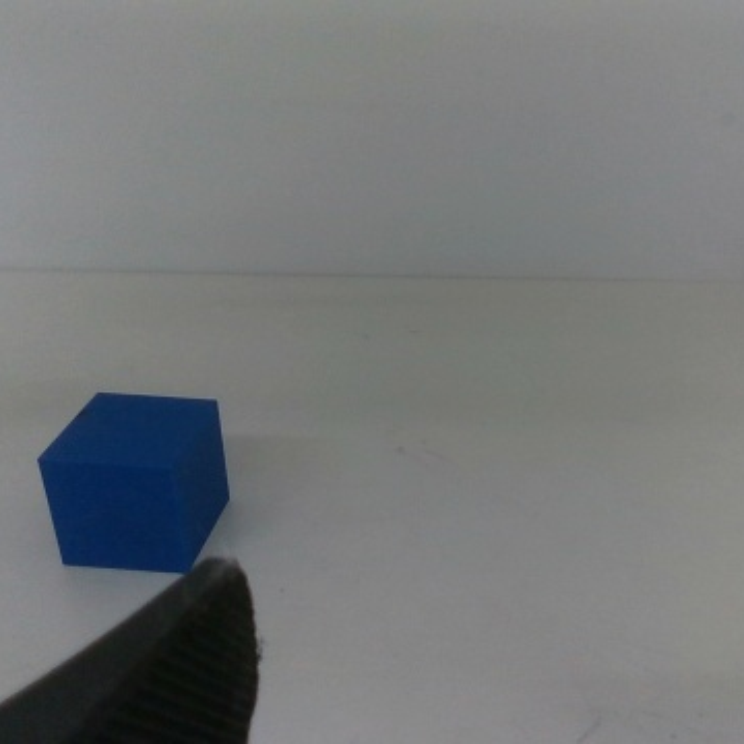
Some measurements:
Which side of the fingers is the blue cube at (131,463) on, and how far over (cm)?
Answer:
Left 14 cm
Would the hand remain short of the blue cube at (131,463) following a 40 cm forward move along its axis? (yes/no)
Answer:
No
